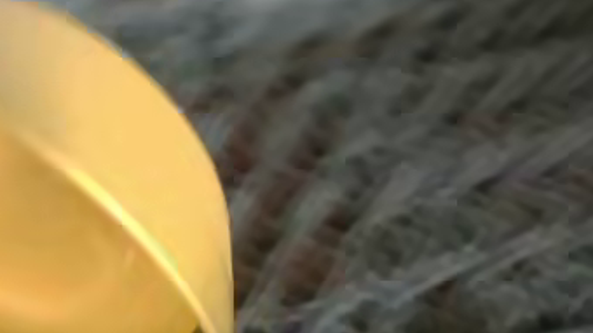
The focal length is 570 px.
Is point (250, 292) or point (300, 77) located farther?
point (300, 77)

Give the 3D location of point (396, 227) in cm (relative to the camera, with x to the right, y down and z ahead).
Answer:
(6.4, 4.0, 38.2)

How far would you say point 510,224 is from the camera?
0.396 m

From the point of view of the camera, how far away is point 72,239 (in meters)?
0.133

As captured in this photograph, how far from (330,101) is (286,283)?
13.4 cm

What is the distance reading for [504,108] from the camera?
431mm

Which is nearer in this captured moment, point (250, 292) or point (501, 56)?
point (250, 292)

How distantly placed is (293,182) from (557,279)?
0.180 m

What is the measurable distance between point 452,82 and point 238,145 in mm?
168

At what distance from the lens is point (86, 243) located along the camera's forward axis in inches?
5.23

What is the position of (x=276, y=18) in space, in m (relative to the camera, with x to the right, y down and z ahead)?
(-0.016, -0.112, 0.424)

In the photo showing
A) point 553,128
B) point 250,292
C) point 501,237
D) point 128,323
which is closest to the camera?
point 128,323

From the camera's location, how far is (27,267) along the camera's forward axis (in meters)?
0.135

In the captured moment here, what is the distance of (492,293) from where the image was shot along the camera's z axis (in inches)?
14.79

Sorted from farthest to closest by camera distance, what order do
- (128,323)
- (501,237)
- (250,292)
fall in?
1. (501,237)
2. (250,292)
3. (128,323)

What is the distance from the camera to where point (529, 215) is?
1.316ft

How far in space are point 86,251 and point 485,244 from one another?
1.013ft

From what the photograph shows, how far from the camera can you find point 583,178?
1.379 feet

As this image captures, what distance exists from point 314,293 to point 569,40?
28.8 centimetres

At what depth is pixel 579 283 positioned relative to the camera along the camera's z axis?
0.388 m

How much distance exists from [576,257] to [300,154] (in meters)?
0.192

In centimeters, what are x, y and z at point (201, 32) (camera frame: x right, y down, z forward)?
(-7.1, -9.9, 40.9)
